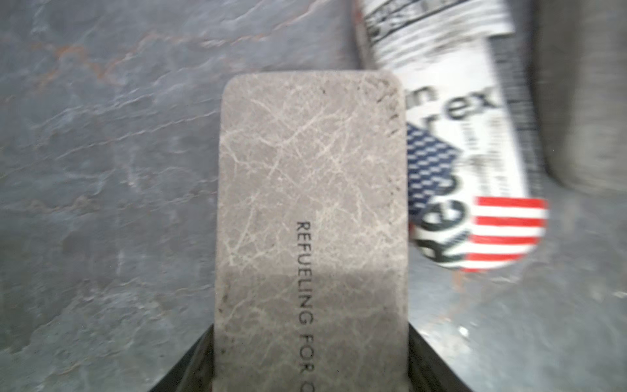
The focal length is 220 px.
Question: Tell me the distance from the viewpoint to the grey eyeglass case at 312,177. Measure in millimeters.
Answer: ~75mm

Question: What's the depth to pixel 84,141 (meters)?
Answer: ~0.123m

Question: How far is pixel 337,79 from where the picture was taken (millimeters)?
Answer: ~77mm

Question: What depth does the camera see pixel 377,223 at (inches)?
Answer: ~2.9in

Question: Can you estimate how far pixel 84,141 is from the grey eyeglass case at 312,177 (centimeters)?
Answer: ~13.9cm

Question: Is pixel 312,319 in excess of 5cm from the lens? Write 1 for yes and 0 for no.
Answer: 1

